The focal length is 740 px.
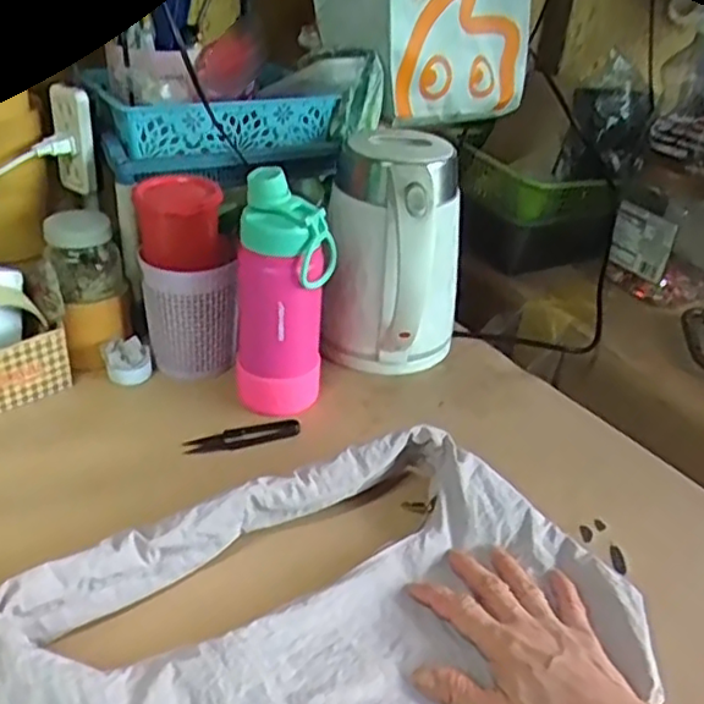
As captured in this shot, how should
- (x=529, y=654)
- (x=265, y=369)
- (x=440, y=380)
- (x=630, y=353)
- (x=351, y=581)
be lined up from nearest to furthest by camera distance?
1. (x=529, y=654)
2. (x=351, y=581)
3. (x=265, y=369)
4. (x=440, y=380)
5. (x=630, y=353)

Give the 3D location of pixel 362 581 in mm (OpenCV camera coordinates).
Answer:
(7, 155, 503)

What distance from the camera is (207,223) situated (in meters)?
0.675

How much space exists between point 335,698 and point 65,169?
55.3 cm

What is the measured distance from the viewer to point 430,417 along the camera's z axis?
0.718 m

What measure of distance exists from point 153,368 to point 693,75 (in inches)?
29.41

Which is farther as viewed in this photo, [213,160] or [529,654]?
[213,160]

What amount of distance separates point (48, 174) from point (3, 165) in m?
0.052

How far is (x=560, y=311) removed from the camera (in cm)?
95.3

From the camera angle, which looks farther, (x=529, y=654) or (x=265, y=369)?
(x=265, y=369)

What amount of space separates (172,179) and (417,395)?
0.310 metres

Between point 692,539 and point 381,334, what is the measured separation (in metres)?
0.329

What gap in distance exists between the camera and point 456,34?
0.826m

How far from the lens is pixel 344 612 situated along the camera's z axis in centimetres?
47.8

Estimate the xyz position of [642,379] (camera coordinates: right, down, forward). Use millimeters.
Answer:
(336, 32, 861)

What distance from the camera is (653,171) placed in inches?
37.66

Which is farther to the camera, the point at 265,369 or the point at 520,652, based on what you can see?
the point at 265,369

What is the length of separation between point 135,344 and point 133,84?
24.4 centimetres

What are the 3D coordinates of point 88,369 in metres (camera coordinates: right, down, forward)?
(-0.254, 0.017, 0.715)

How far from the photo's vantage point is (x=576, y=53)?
110.8 cm

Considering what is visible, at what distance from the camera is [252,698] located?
411 mm

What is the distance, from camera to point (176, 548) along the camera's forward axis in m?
0.493

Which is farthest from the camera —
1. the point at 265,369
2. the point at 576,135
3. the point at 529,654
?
the point at 576,135
